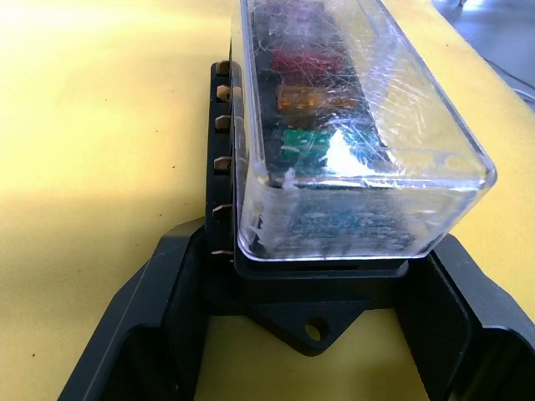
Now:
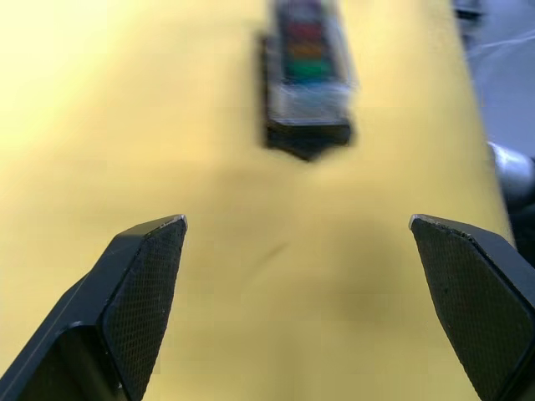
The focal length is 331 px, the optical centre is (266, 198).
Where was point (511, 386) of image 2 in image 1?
on the gripper
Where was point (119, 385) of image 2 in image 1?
on the gripper
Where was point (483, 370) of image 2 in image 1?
on the gripper
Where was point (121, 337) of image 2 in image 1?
on the gripper
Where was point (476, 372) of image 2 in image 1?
on the gripper
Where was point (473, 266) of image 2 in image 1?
on the gripper
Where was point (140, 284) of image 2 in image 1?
on the gripper
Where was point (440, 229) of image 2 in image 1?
on the gripper
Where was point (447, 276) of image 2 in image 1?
on the gripper
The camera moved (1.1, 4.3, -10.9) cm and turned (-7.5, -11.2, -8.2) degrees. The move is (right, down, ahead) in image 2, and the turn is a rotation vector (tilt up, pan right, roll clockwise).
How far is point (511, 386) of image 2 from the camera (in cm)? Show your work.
In image 1: it moves with the camera, so can't triangulate
Estimated depth ≈ 6.1 cm
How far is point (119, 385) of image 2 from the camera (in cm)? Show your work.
In image 1: it moves with the camera, so can't triangulate
Estimated depth ≈ 6.2 cm
